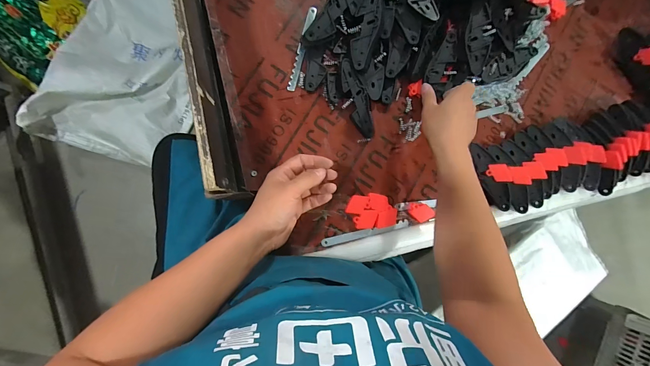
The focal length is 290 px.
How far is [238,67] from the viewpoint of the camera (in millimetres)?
462

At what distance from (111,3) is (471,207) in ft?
4.34

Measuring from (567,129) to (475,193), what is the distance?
1.015ft

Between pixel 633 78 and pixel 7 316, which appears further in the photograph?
pixel 7 316

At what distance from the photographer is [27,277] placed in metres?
1.10

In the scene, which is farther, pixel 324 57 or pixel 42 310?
pixel 42 310

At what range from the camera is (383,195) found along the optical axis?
1.549 ft

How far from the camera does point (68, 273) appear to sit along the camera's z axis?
1.02 meters

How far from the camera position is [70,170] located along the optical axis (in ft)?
3.45

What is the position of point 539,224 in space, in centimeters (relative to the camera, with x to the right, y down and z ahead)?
(59.8, 11.6, 80.3)

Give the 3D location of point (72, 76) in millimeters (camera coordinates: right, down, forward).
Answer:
(-851, -360, 974)

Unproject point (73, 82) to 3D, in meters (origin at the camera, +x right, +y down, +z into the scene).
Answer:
(-0.842, -0.336, 0.965)

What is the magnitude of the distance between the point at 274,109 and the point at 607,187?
0.61 m

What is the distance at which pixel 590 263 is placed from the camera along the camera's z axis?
83.7cm

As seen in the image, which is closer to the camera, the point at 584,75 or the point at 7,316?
the point at 584,75

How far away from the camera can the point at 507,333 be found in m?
0.28

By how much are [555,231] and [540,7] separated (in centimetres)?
60.5

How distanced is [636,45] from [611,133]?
0.652 feet

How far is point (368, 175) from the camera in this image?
1.591 ft

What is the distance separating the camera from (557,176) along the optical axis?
508mm

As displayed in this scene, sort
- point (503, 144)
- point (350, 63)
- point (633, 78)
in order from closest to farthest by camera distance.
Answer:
point (350, 63), point (503, 144), point (633, 78)

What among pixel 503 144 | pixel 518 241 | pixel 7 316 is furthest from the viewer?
pixel 7 316

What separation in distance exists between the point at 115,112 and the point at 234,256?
1016 mm
